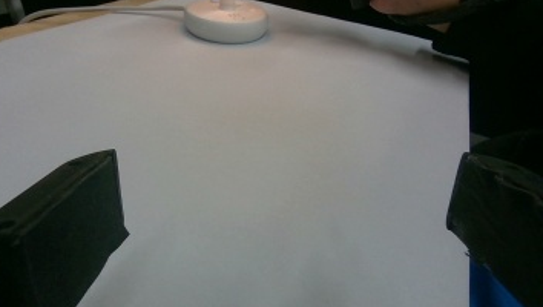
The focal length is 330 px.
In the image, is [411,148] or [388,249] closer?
[388,249]

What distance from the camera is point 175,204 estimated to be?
0.212m

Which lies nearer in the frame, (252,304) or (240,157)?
(252,304)

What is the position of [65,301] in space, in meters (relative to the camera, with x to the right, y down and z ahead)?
(-0.044, 0.031, 0.068)

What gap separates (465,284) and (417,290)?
0.030 metres

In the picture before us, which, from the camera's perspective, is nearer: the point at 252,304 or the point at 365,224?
the point at 252,304

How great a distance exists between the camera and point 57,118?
26.9cm

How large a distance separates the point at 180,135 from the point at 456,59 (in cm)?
41.5

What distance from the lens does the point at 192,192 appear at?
0.731ft

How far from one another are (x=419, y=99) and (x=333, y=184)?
0.190 m

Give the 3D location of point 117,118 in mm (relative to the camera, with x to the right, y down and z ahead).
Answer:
(-133, -30, 279)

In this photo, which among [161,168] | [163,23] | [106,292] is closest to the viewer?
[106,292]

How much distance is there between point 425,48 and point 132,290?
1.666ft

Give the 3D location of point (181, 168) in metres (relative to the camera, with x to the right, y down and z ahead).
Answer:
(-0.066, 0.011, 0.240)

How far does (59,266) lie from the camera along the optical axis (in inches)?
2.59

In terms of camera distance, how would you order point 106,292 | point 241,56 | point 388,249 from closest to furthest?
point 106,292 < point 388,249 < point 241,56

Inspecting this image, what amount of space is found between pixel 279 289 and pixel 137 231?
89 millimetres

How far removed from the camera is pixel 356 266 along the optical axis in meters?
0.193

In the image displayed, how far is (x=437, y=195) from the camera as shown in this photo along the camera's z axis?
0.250 m

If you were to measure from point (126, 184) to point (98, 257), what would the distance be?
0.497 feet

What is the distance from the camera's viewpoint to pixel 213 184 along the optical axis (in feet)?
0.756

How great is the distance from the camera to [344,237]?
0.684ft

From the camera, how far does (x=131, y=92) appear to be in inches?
12.38
